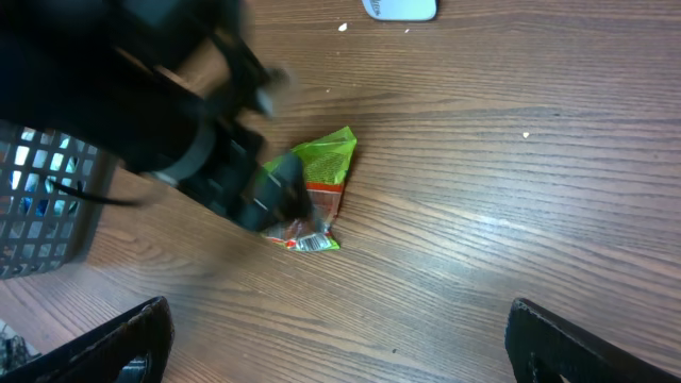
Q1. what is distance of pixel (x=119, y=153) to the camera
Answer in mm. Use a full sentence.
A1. The camera sees pixel (x=119, y=153) at a depth of 209 millimeters.

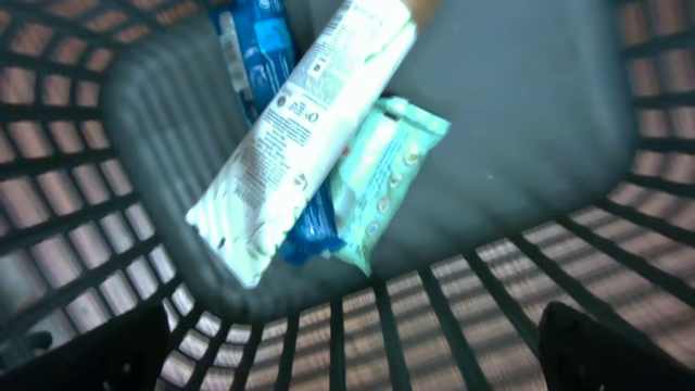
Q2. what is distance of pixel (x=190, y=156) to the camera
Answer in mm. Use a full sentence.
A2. The camera sees pixel (x=190, y=156) at a depth of 273 millimeters.

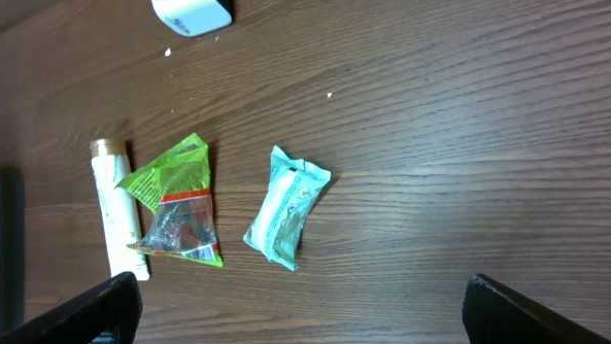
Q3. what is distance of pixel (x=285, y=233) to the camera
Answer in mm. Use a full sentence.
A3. The camera sees pixel (x=285, y=233) at a depth of 365 millimeters.

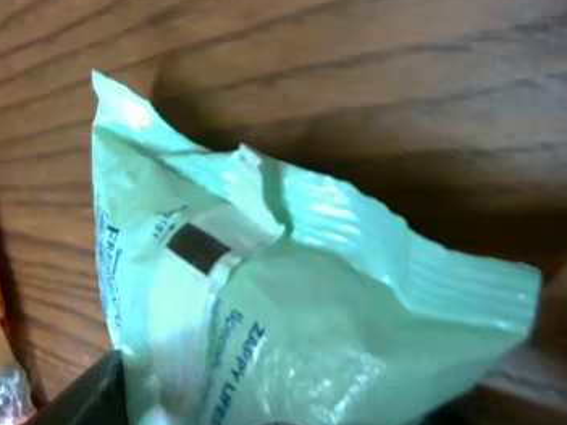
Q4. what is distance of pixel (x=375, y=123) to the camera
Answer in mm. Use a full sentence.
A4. The camera sees pixel (x=375, y=123) at a depth of 87 millimeters.

